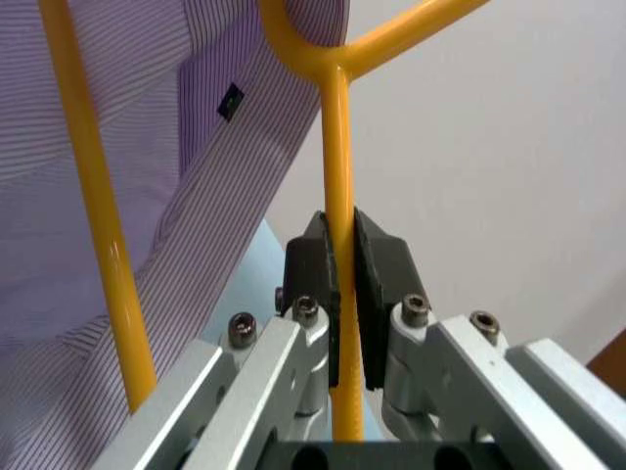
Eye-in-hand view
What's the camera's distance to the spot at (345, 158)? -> Close to 0.124 meters.
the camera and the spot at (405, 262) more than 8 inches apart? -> No
